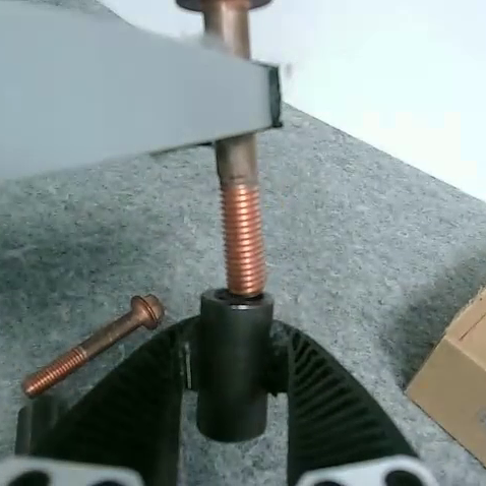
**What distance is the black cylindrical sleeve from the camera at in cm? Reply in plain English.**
The camera is 11.1 centimeters from the black cylindrical sleeve.

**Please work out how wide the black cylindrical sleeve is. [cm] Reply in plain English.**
1.7 centimeters, roughly.

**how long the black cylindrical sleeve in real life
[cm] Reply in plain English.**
Around 3.6 centimeters long.

